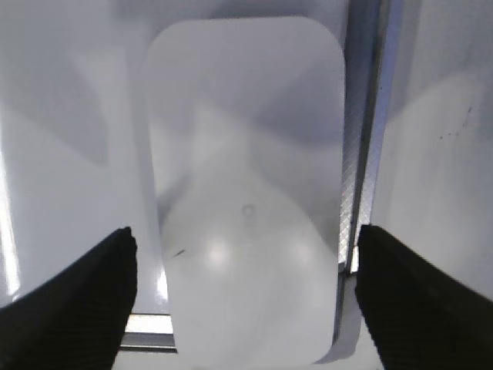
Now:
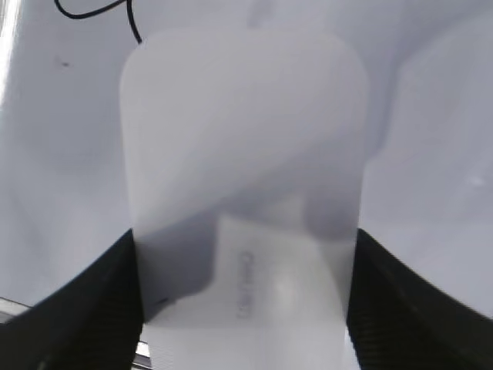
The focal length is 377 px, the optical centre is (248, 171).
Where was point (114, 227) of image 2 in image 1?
out of view
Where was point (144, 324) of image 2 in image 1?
on the gripper
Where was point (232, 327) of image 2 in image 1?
out of view
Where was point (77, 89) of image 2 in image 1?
out of view
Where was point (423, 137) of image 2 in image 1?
out of view
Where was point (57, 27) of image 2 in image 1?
out of view
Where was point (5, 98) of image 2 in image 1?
out of view
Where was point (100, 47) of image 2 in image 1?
out of view
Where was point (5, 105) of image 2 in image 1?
out of view
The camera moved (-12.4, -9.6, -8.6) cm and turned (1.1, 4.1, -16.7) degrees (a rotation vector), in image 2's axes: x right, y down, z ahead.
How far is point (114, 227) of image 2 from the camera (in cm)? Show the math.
Same point in image 1: out of view, so can't triangulate
Depth ≈ 22.3 cm
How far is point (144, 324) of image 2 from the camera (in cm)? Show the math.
Same point in image 1: it moves with the camera, so can't triangulate
Depth ≈ 11.0 cm
